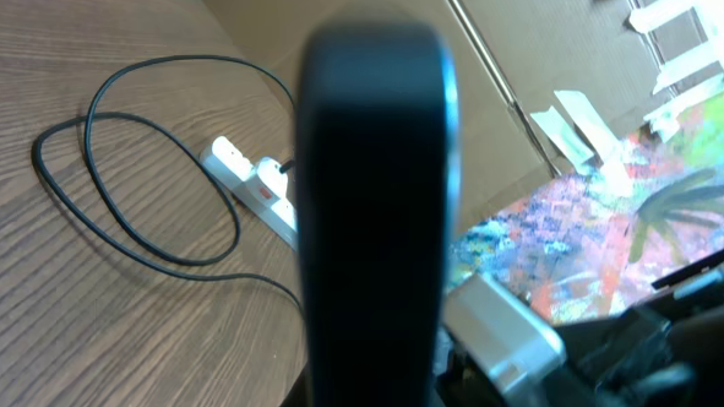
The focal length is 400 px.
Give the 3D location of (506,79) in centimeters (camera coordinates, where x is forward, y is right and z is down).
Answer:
(89.8, 32.9, -28.3)

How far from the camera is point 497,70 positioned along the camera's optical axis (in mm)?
892

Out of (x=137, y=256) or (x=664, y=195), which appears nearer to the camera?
(x=137, y=256)

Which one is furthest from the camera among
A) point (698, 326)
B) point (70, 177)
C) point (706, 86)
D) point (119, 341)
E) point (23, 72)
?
point (706, 86)

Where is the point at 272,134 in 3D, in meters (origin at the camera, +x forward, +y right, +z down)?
(0.766, -0.170, -0.132)

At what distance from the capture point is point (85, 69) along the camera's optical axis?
1.361ft

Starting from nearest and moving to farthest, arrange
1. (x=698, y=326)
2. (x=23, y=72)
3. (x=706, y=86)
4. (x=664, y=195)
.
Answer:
(x=698, y=326)
(x=23, y=72)
(x=706, y=86)
(x=664, y=195)

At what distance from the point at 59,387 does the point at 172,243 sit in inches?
6.35

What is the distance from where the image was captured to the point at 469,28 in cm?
86.0

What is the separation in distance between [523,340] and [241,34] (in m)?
0.931

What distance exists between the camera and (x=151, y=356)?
0.965 ft

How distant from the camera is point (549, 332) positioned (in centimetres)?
11.8

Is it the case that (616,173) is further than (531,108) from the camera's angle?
Yes

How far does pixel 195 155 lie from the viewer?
496 mm

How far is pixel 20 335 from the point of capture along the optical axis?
23.3 cm

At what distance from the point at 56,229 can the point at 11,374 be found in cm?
10.5

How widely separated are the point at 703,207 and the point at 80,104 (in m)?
1.330

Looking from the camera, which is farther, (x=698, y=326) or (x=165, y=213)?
(x=165, y=213)

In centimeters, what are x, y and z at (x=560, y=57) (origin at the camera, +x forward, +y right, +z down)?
(87.8, 44.4, -32.8)

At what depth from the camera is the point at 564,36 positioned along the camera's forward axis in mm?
861

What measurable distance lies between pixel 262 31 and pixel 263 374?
93.7cm

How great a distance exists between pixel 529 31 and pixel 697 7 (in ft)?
1.177

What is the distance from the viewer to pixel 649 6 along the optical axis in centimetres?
83.6
